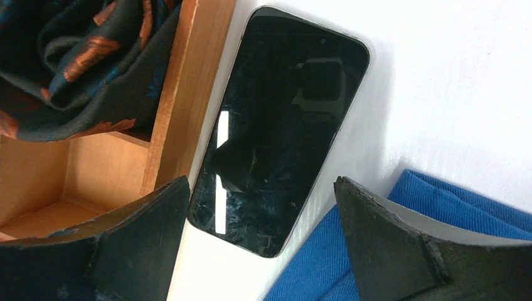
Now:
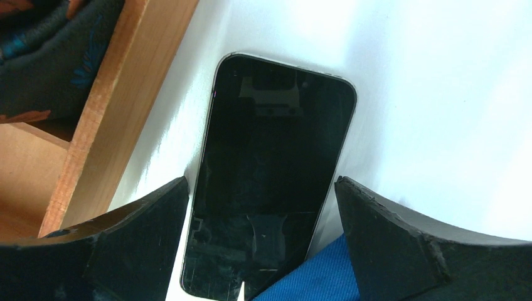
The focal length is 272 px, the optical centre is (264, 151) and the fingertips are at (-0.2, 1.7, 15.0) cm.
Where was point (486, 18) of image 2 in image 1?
out of view
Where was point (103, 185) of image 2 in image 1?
[178, 171]
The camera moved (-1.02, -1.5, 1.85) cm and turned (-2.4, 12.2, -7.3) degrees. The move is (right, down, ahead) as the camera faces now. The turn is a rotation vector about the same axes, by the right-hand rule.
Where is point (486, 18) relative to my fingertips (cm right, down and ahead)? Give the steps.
In image 1: out of view, so can't triangulate
Depth ≈ 13.3 cm
Right of the camera ≈ 11.0 cm
Down from the camera ≈ -6.6 cm
From the fingertips = (right, down, depth) − fingertips = (11.0, -6.6, 13.3) − (-0.2, 1.7, 15.0) = (11.2, -8.3, -1.7) cm
Between the fingers? no
